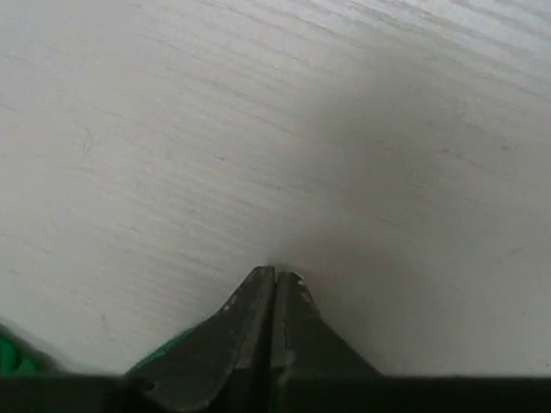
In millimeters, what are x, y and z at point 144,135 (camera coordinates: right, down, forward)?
(-33, -18, 146)

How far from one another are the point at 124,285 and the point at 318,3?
3.58 inches

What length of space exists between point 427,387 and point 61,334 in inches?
6.06

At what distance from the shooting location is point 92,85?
0.477 feet

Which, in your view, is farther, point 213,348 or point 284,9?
point 284,9

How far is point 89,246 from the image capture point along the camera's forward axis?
15.8 centimetres

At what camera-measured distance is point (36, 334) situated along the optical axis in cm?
16.9

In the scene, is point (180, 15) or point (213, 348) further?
point (180, 15)

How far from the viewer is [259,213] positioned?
146 mm

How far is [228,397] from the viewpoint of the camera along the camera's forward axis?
68 millimetres

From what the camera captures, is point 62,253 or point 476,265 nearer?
point 476,265

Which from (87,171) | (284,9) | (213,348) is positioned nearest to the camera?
(213,348)

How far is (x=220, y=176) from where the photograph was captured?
0.14 meters

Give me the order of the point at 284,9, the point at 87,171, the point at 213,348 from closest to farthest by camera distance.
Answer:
the point at 213,348 < the point at 284,9 < the point at 87,171

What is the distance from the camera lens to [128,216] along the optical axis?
0.15 meters

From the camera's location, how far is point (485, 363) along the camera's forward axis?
14.4 centimetres

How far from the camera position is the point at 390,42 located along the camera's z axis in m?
0.13

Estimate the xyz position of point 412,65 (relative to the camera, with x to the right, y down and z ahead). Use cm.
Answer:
(3.2, -3.2, 12.9)

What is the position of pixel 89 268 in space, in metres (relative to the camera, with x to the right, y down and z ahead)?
(-0.052, 0.017, 0.159)

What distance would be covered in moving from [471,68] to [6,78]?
117mm

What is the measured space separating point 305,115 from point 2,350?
0.370ft

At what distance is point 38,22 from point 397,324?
120mm
